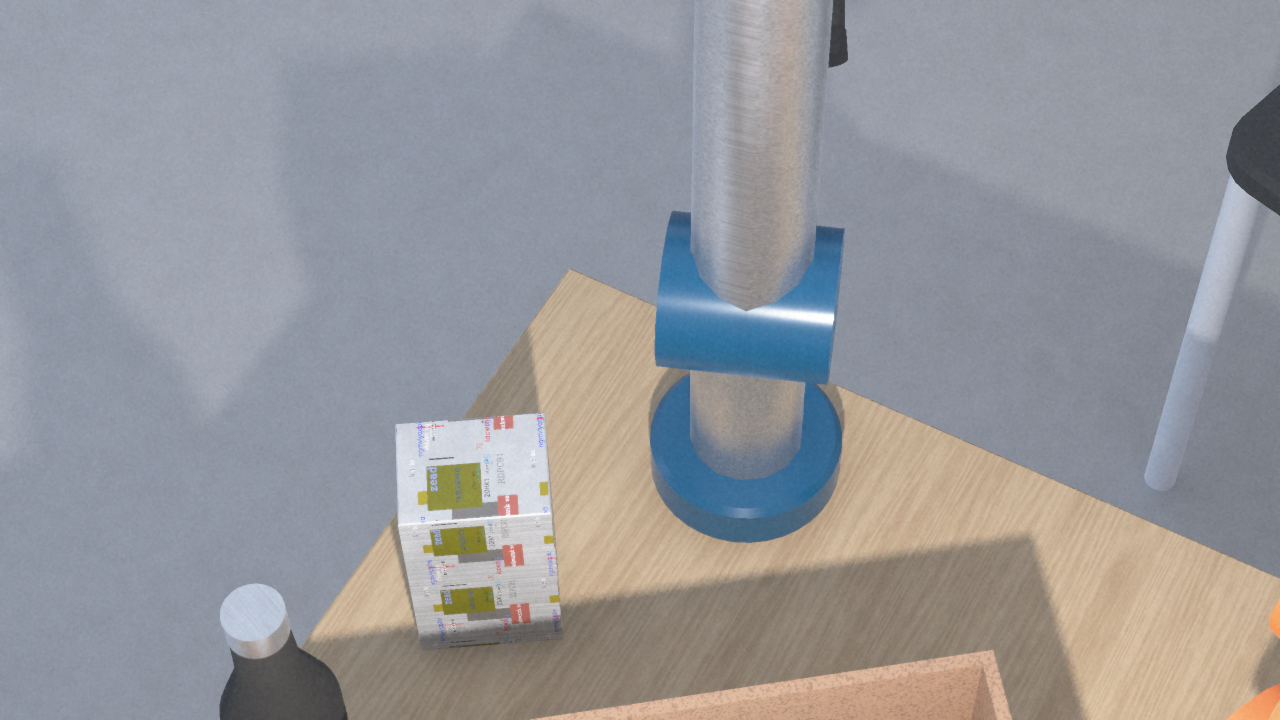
How distant is the spot at pixel (x=542, y=576) from the box near (x=478, y=530)? Use a full sentence.
The box near (x=478, y=530) and the spot at pixel (x=542, y=576) are 0.06 metres apart.

Compare the spot at pixel (x=679, y=165) with the box near (x=478, y=530): which one is closer to the camera? Use a full sentence.
From the camera's viewpoint, the closer of the spot at pixel (x=679, y=165) and the box near (x=478, y=530) is the box near (x=478, y=530).

Could you tell me how far apart the spot at pixel (x=679, y=165) and the spot at pixel (x=886, y=396) really are? Use a full sentence.
The distance of the spot at pixel (x=679, y=165) from the spot at pixel (x=886, y=396) is about 0.34 metres.

Which is closer: the spot at pixel (x=542, y=576), the spot at pixel (x=47, y=460)? Use a full sentence.
When the spot at pixel (x=542, y=576) and the spot at pixel (x=47, y=460) are compared by distance to the camera, the closer is the spot at pixel (x=542, y=576).

How far into the scene is the spot at pixel (x=886, y=396), counting from the camera? Use a full sentence.
Looking through the camera, the spot at pixel (x=886, y=396) is about 2.25 metres away.

how far away is the spot at pixel (x=391, y=491) from the camera in this shot
Use a full sentence.
The spot at pixel (x=391, y=491) lies at roughly 2.20 metres from the camera.

What is the true 3D distance from the spot at pixel (x=414, y=519) to the spot at pixel (x=802, y=706)? Use a full sentence.
The actual distance between the spot at pixel (x=414, y=519) and the spot at pixel (x=802, y=706) is close to 0.23 metres.

